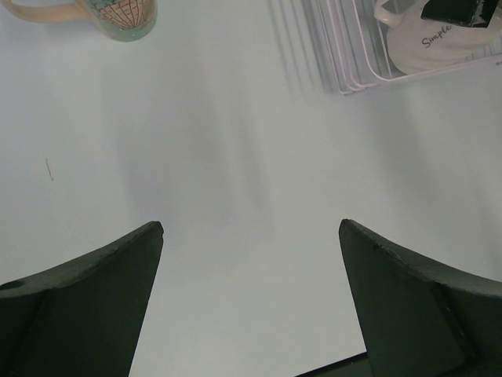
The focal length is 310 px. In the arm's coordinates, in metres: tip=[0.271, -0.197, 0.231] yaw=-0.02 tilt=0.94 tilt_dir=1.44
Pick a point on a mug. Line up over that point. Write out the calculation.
Mug: at (420, 45)
Going straight down, the gripper lands at: (225, 215)
Gap right in the image ≈ 0.213 m
Gap up in the image ≈ 0.187 m
Image right, in the arm's axes = (cos(yaw), sin(yaw)) = (cos(-0.02), sin(-0.02)) = (1.000, -0.020)
Image up, in the arm's axes = (-sin(yaw), cos(yaw)) = (0.020, 1.000)
Move = gap right × image right + gap up × image up = 0.213 × (1.000, -0.020) + 0.187 × (0.020, 1.000) = (0.217, 0.183) m
Goal = tip + move = (0.271, -0.197) + (0.217, 0.183) = (0.488, -0.014) m
Distance to move = √(0.217² + 0.183²) = 0.284 m
Lined up before the move (within 0.02 m)? 0.284 ≥ 0.02, so no
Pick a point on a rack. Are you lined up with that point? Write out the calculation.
Rack: at (332, 42)
Going straight down, the gripper lands at: (225, 215)
Gap right in the image ≈ 0.136 m
Gap up in the image ≈ 0.218 m
Image right, in the arm's axes = (cos(yaw), sin(yaw)) = (cos(-0.02), sin(-0.02)) = (1.000, -0.020)
Image up, in the arm's axes = (-sin(yaw), cos(yaw)) = (0.020, 1.000)
Move = gap right × image right + gap up × image up = 0.136 × (1.000, -0.020) + 0.218 × (0.020, 1.000) = (0.140, 0.215) m
Goal = tip + move = (0.271, -0.197) + (0.140, 0.215) = (0.411, 0.018) m
Distance to move = √(0.140² + 0.215²) = 0.257 m
Lined up (within 0.02 m)? 0.257 ≥ 0.02, so no
